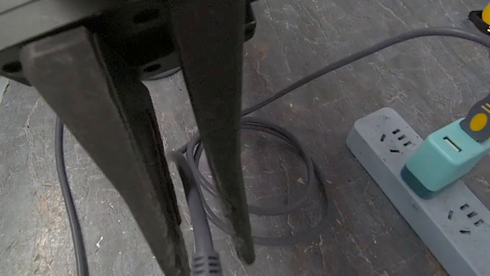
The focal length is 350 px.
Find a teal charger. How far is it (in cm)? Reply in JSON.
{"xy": [448, 153], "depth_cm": 23.2}
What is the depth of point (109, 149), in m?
0.099
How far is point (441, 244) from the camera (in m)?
0.257
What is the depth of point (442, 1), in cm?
43.6
